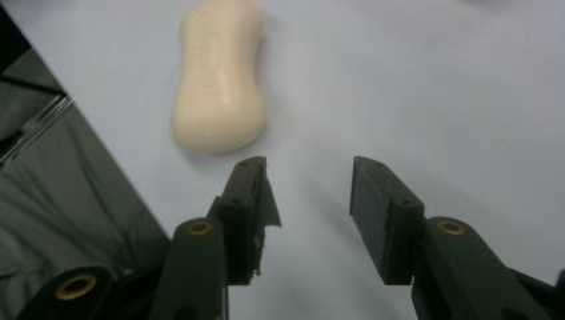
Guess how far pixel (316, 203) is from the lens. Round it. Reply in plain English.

The distance between the lens and pixel (316, 203) is 0.15m.

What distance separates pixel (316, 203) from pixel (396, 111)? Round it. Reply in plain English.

The distance from pixel (316, 203) to pixel (396, 111) is 0.06m.

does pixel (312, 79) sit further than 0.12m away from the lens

yes

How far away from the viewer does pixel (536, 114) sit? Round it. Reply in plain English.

In this image, the depth of pixel (536, 114) is roughly 0.13m.

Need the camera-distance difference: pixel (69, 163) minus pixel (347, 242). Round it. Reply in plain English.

With pixel (347, 242) set to zero depth, pixel (69, 163) sits at 0.15m.

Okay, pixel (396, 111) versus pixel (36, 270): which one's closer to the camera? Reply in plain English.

Comparing pixel (396, 111) and pixel (36, 270), the smaller distance from the camera belongs to pixel (396, 111).

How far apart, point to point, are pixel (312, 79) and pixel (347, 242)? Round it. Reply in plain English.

From pixel (312, 79) to pixel (347, 242) it is 0.09m.

